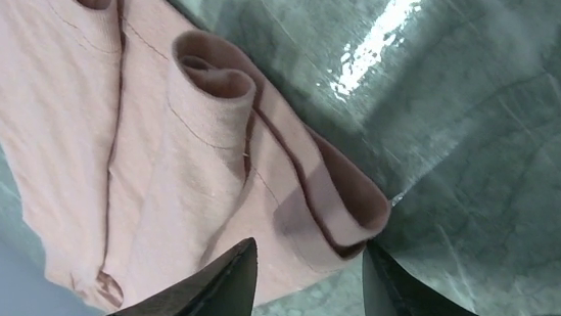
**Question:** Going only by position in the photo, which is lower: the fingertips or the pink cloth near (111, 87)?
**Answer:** In the photo, the fingertips appear lower than the pink cloth near (111, 87).

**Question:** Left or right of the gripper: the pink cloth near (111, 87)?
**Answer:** The answer is left.

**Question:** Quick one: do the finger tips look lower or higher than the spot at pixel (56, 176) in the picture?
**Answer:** In the picture, the finger tips appear lower than the spot at pixel (56, 176).

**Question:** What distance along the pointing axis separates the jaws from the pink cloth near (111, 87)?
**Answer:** 6.0 cm.

